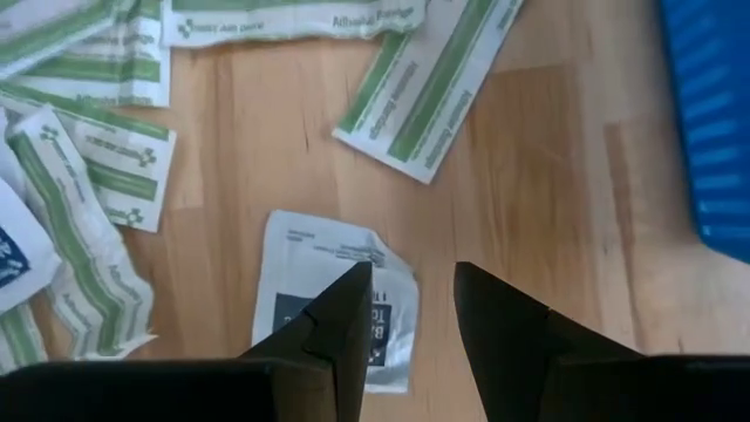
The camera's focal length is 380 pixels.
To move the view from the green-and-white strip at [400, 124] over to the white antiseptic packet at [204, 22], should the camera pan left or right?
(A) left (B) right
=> (A) left
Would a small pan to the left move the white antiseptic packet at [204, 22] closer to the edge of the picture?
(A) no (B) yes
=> (A) no
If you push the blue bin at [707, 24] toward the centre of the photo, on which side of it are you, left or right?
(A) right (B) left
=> (A) right
